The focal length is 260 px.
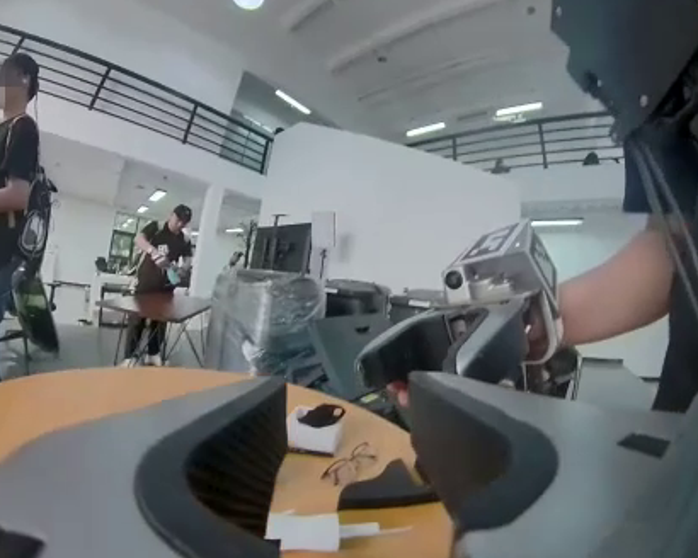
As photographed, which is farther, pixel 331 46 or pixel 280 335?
pixel 331 46

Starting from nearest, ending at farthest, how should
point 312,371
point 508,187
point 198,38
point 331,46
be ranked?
point 312,371 < point 508,187 < point 198,38 < point 331,46

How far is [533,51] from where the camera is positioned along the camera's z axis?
14.300 feet

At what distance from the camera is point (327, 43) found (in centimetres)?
554.8

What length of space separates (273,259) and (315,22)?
256.62 inches

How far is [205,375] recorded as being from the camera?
1077 millimetres

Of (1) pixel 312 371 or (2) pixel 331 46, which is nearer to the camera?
(1) pixel 312 371

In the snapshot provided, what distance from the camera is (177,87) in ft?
13.71

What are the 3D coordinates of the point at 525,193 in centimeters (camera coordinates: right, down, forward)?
(344.8, -159.7, 420.9)

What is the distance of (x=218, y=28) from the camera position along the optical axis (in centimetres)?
419.2

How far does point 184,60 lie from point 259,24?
7.826 feet

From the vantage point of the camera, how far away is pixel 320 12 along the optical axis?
4.52 m

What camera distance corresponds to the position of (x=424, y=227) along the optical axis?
339.0cm

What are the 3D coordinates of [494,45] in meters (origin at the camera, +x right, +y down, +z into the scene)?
(3.977, -6.189, 4.617)

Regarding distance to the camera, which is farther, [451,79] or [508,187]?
[451,79]

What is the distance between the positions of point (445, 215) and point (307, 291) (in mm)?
2201

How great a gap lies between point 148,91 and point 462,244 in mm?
6731

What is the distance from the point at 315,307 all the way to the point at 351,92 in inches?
347.61

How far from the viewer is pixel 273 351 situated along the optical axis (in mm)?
1841

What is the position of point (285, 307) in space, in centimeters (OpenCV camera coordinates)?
(-47.8, 21.6, 190.4)

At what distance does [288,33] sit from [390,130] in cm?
554.3

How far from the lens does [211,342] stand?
2.16 m

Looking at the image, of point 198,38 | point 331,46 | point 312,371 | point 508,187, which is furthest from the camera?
point 331,46
